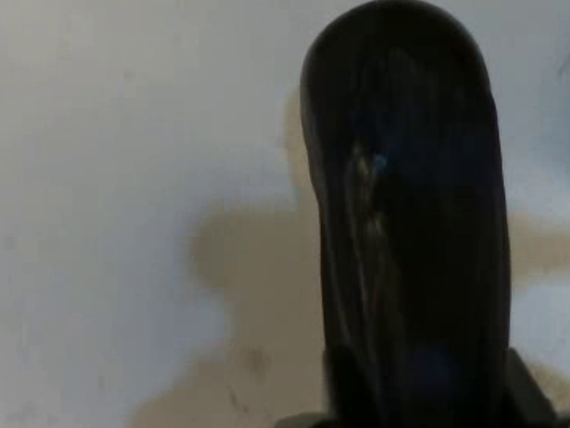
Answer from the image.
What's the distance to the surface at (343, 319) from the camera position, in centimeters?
16.5 cm
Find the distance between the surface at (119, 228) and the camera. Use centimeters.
29.5 cm
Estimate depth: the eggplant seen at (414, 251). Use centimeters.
16.0 cm
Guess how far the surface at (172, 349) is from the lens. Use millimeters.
289 mm
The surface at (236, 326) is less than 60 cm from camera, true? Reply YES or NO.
YES
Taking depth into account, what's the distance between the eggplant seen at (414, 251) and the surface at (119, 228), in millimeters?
154 mm
